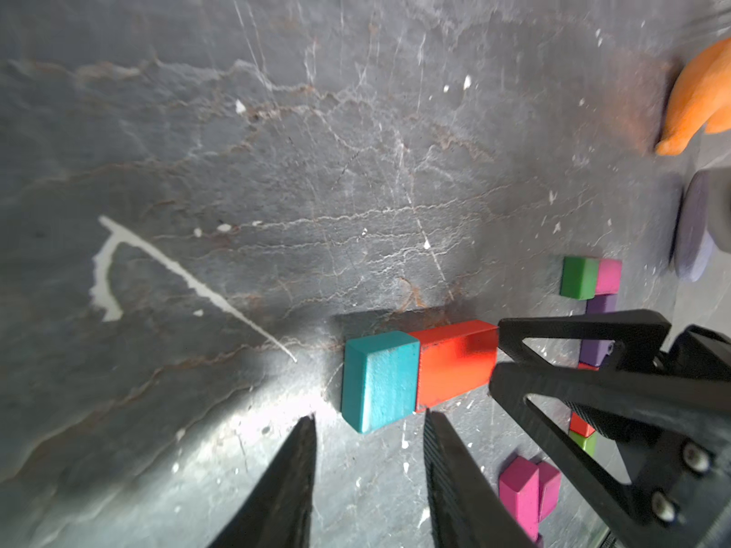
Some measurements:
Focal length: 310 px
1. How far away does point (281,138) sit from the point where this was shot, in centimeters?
10.0 centimeters
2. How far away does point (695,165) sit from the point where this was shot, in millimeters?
485 millimeters
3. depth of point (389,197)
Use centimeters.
12.9 centimeters
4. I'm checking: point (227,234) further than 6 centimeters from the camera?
yes
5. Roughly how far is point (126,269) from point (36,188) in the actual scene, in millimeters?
24 millimeters
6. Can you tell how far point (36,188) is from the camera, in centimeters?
7.1 centimeters
